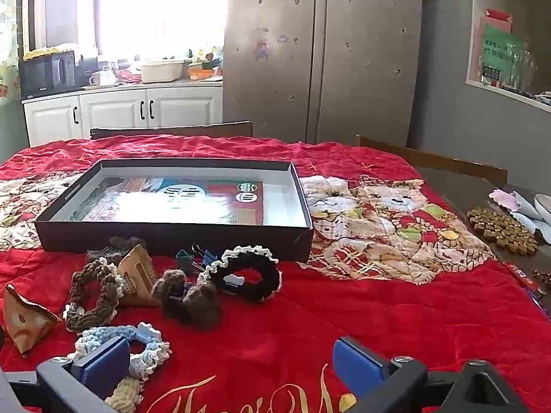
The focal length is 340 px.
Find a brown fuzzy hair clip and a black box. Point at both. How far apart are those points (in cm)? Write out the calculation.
Brown fuzzy hair clip: at (187, 302), depth ≈ 26.1 cm
Black box: at (286, 230), depth ≈ 34.4 cm
Gap across the image ≈ 10.9 cm
Depth gap = 34.4 − 26.1 = 8.3 cm
Total distance = √(gap across the image² + depth gap²) = √(10.9² + 8.3²) = 13.7 cm
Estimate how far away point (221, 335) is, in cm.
27.5
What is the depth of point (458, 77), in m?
1.034
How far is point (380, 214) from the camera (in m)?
0.463
